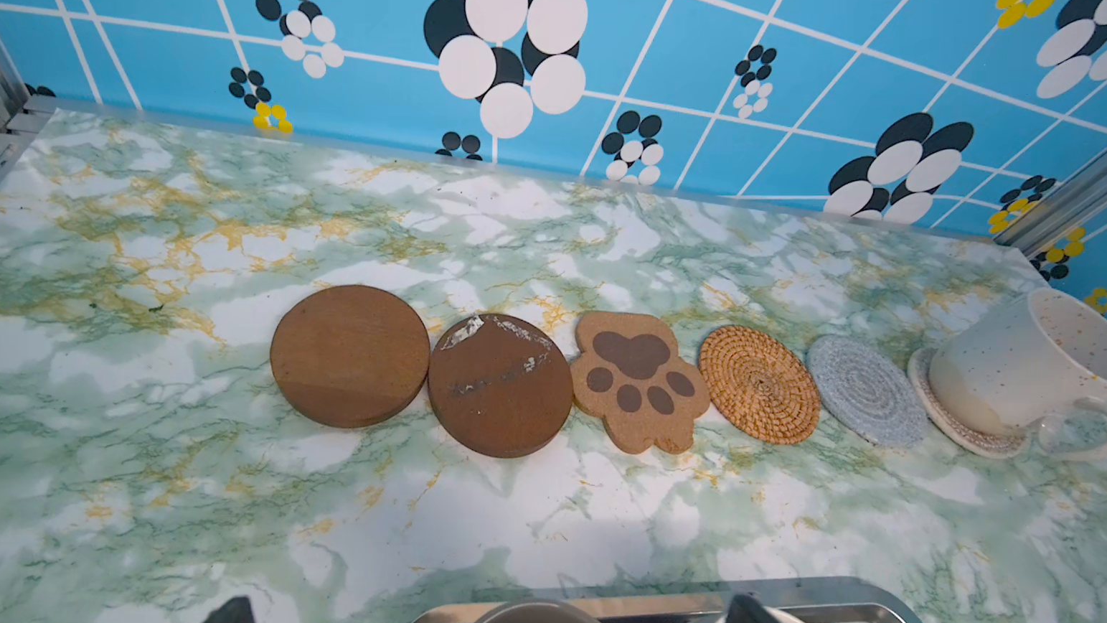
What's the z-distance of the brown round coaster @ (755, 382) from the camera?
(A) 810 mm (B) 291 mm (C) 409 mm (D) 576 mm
C

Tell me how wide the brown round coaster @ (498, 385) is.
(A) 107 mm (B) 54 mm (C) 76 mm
A

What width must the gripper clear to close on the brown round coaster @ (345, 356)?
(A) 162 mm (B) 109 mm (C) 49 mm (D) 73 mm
B

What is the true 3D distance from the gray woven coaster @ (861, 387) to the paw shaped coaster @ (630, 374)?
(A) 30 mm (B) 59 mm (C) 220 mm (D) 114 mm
C

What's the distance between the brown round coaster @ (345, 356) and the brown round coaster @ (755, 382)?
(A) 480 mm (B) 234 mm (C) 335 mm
C

